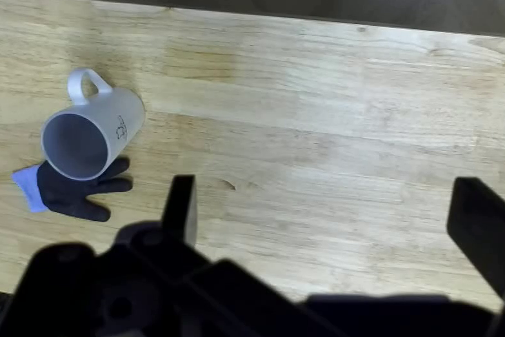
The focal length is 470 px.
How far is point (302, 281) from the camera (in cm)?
69.7
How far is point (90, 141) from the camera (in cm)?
61.7
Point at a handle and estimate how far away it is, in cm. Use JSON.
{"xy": [81, 71], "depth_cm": 53.6}
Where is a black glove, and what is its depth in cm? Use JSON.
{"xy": [64, 191], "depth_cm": 70.1}
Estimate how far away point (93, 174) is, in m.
0.55
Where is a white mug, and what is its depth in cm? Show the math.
Position in the image: (75, 132)
Endpoints: (65, 176), (112, 87)
Size in pixels = sqrt((112 - 65)**2 + (176 - 87)**2) = 101 px
Actual size ~ 12.5 cm
Depth = focal length * actual size / size in pixels = 470 * 12.5 / 101 = 58.2 cm
